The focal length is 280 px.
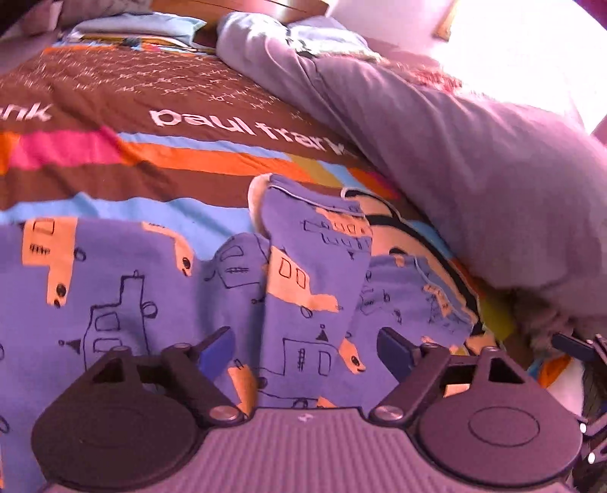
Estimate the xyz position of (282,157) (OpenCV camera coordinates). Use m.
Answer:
(-0.037, -0.166, 0.421)

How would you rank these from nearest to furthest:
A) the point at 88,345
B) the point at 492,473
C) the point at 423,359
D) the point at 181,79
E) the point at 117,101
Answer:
the point at 492,473 → the point at 423,359 → the point at 88,345 → the point at 117,101 → the point at 181,79

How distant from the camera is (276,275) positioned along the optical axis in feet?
0.701

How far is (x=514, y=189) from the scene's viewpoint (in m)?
0.330

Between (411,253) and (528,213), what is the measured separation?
0.653 ft

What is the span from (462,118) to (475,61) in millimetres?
839

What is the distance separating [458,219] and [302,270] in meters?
0.329

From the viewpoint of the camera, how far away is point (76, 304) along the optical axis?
12.3 cm

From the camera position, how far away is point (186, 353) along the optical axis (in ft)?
0.326

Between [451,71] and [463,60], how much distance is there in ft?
0.277

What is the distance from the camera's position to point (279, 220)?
0.973 ft

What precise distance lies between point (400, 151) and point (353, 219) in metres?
0.238

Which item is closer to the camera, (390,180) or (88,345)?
(88,345)

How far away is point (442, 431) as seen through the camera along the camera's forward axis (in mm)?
48

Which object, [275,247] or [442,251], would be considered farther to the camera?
[442,251]

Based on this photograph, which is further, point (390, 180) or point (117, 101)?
point (390, 180)

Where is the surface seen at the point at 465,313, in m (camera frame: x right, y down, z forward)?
(0.209, 0.065, 0.329)

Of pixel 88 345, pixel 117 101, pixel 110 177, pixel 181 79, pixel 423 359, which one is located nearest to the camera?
pixel 423 359

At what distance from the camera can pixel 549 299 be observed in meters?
0.326

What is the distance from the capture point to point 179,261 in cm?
18.5

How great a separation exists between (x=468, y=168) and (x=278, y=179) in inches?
11.79

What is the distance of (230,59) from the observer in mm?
824

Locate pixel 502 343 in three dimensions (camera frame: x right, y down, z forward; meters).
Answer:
(0.282, 0.114, 0.327)
